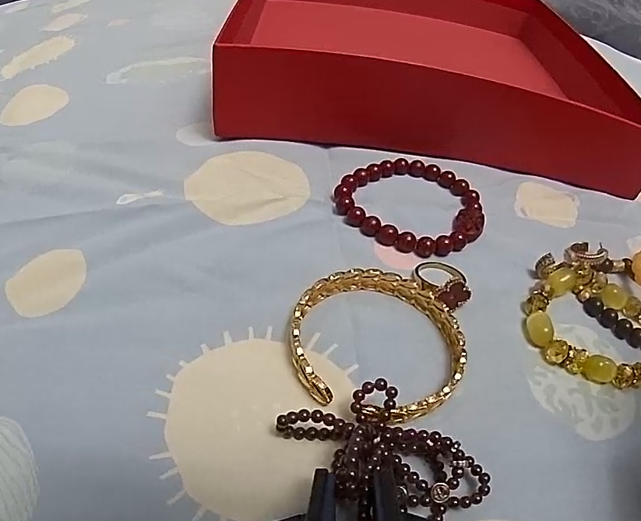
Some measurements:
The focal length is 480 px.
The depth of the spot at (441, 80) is 8 inches.
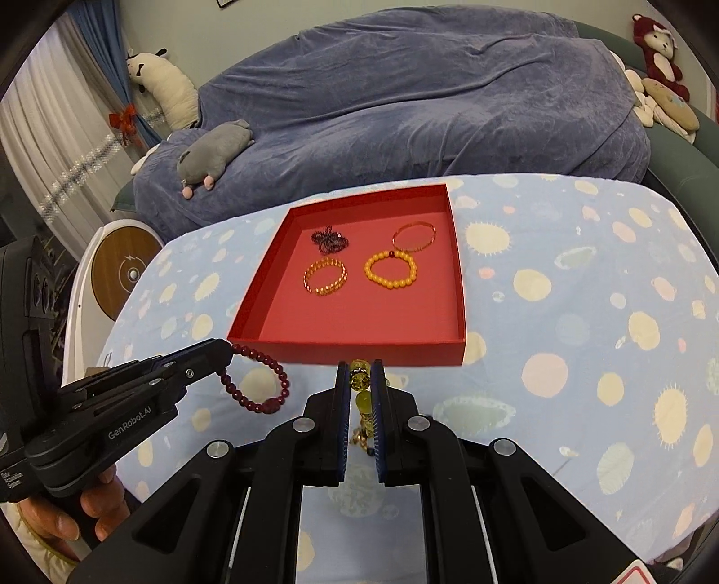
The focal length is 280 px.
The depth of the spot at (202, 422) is 11 inches.
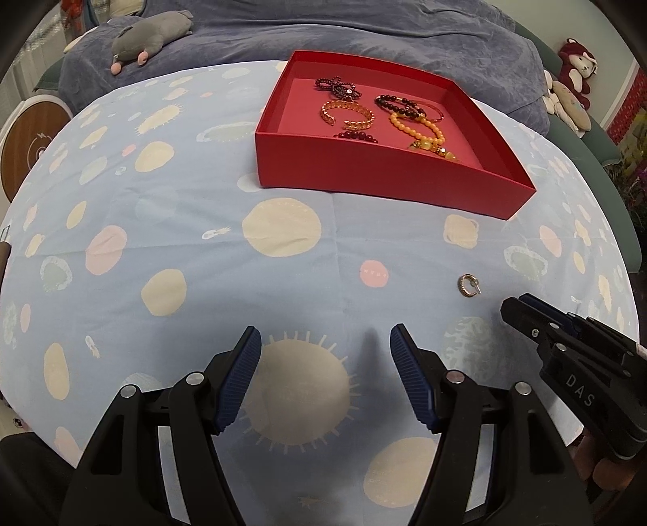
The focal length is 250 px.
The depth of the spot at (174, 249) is 6 inches.
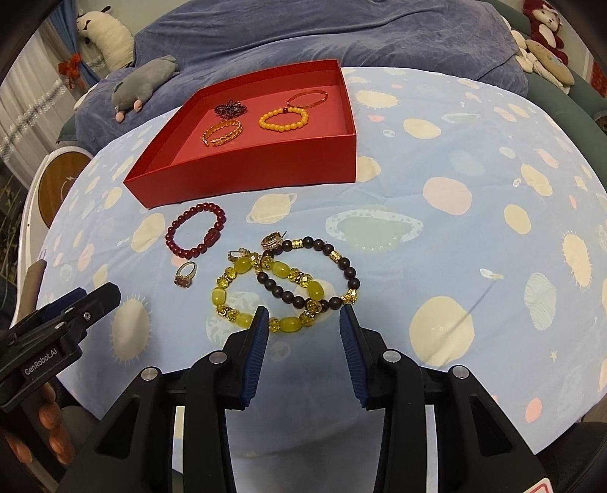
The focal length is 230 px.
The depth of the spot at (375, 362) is 3 inches.
